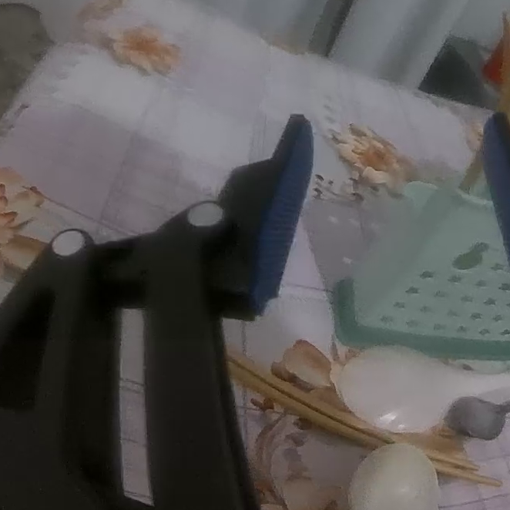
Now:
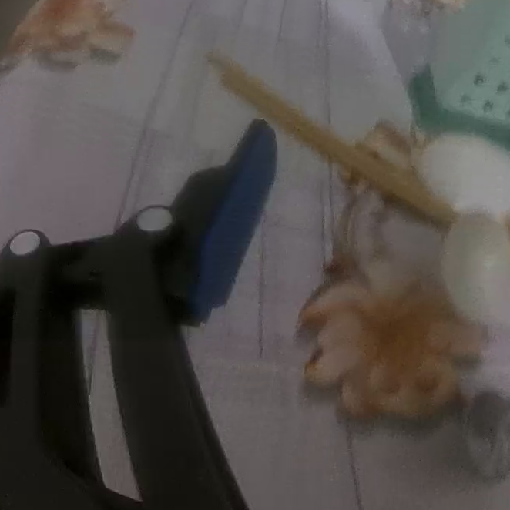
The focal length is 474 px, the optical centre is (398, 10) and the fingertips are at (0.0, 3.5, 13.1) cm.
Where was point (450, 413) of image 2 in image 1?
out of view
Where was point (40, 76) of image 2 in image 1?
out of view
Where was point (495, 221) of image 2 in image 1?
[419, 437]
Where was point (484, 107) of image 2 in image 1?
[407, 324]
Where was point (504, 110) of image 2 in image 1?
[428, 326]
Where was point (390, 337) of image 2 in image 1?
out of view
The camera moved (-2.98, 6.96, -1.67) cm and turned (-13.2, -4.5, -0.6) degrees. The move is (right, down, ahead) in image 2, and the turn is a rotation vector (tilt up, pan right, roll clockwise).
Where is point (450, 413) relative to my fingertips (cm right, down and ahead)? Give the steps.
Same point in image 1: out of view, so can't triangulate
Estimated depth ≈ 14.6 cm
Right of the camera ≈ 2.2 cm
Down from the camera ≈ 17.2 cm
Offset = (right, down, depth) − fingertips = (2.2, 17.2, 14.6) − (0.0, 3.5, 13.1) = (2.2, 13.7, 1.5) cm
Is that point where the fingertips would close? no
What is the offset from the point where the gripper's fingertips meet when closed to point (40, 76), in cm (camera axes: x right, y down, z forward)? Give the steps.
Same point in image 1: out of view, so can't triangulate
Estimated depth ≈ 18.1 cm
Right of the camera ≈ -17.5 cm
Down from the camera ≈ 3.2 cm
Offset = (right, down, depth) − fingertips = (-17.5, 3.2, 18.1) − (0.0, 3.5, 13.1) = (-17.5, -0.3, 5.0) cm
Is that point where the fingertips would close? no
